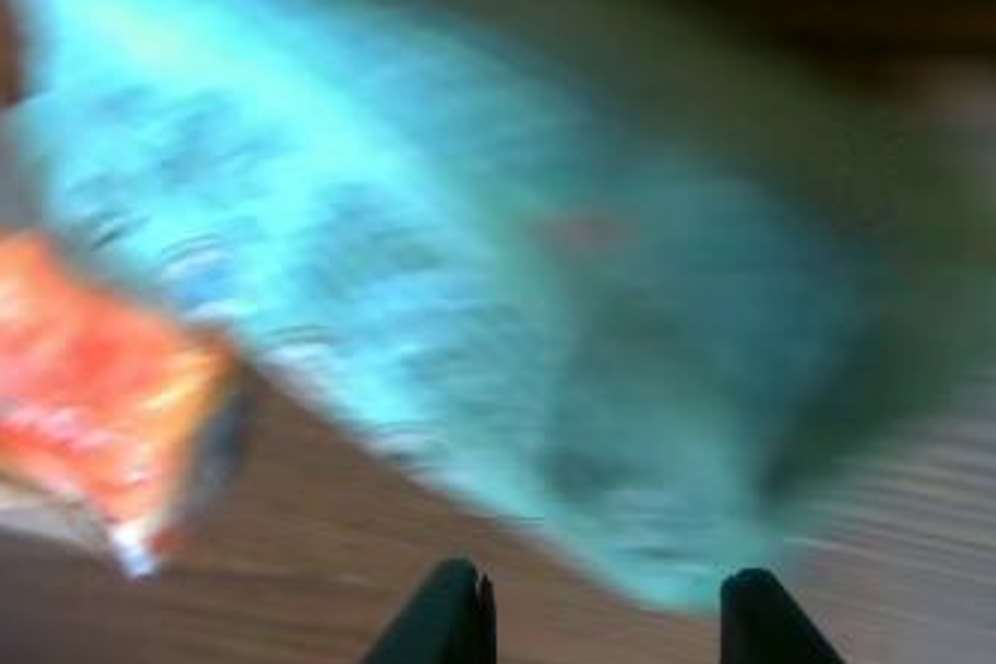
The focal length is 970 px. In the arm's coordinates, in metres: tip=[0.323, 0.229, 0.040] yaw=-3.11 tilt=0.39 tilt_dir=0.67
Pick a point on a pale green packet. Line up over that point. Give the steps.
Pale green packet: at (611, 264)
Going straight down, the gripper lands at: (692, 449)
Gap right in the image ~ -0.011 m
Gap up in the image ~ 0.018 m
Image right, in the arm's axes = (cos(yaw), sin(yaw)) = (cos(-3.11), sin(-3.11)) = (-1.000, -0.032)
Image up, in the arm's axes = (-sin(yaw), cos(yaw)) = (0.032, -1.000)
Move = gap right * image right + gap up * image up = -0.011 * (-1.000, -0.032) + 0.018 * (0.032, -1.000) = (0.012, -0.018) m
New position = tip + move = (0.323, 0.229) + (0.012, -0.018) = (0.335, 0.211) m
Length of the move = sqrt(0.012**2 + (-0.018)**2) = 0.022 m
Lined up before the move (within 0.02 m)? 0.022 >= 0.02, so no
